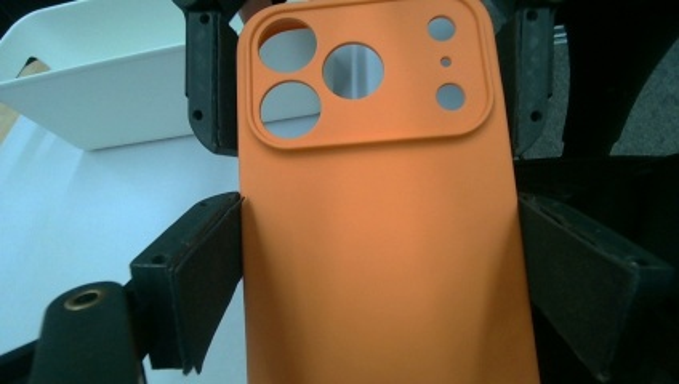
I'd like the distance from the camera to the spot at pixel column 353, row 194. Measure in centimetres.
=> I'd estimate 8.5 cm.
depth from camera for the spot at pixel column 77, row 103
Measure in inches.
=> About 10.8 in from the camera.
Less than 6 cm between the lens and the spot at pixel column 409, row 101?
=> nope
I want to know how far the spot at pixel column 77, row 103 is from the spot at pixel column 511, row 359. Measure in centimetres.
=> 33.4 cm
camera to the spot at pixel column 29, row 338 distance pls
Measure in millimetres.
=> Approximately 253 mm.
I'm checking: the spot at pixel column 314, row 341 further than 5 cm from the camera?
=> yep
